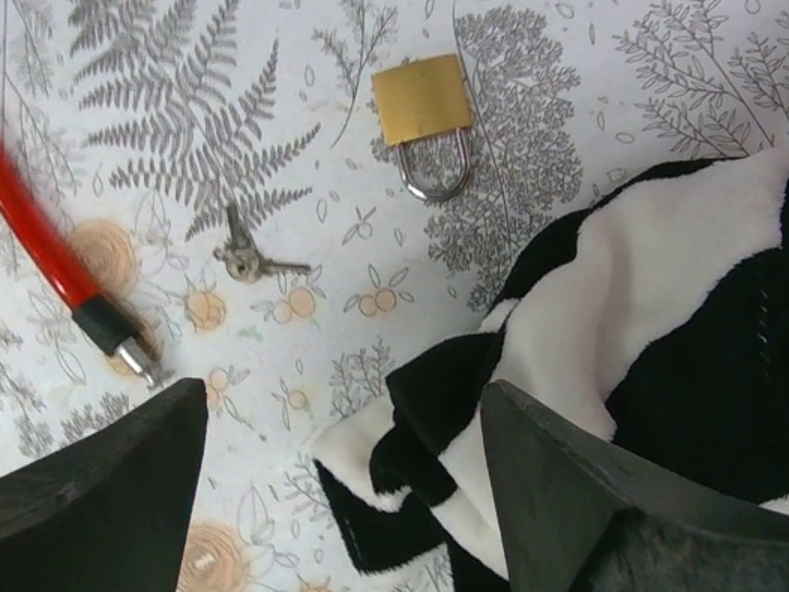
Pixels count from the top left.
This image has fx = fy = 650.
At full length, the brass padlock measures close to 0.059 meters.
Of the black-and-white plush cloth and the brass padlock, the one with the larger depth is the brass padlock.
The Euclidean distance from the black-and-white plush cloth at x=731, y=318 to the brass padlock at x=422, y=96 measures 0.148 meters.
The real-world width of the brass padlock is close to 0.036 meters.
